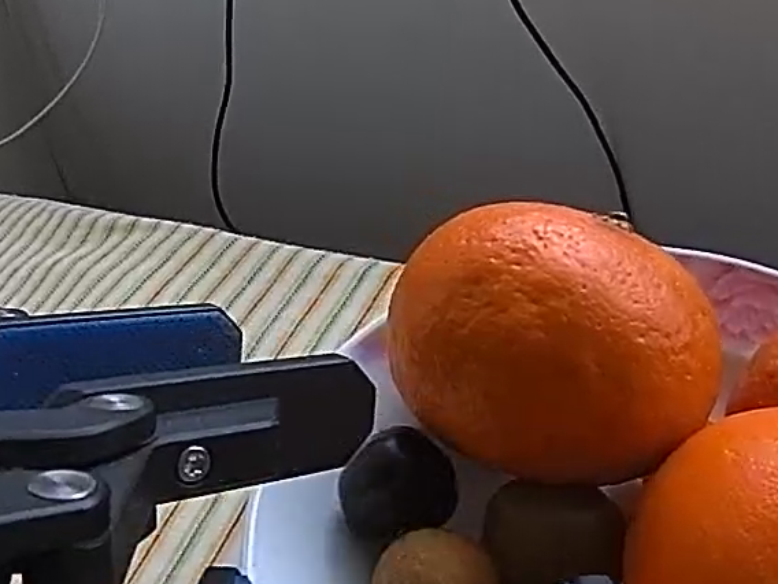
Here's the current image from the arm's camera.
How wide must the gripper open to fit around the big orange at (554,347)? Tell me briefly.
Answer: Looks like 2.7in.
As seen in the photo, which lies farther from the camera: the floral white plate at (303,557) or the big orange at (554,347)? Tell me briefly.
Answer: The floral white plate sits farther back.
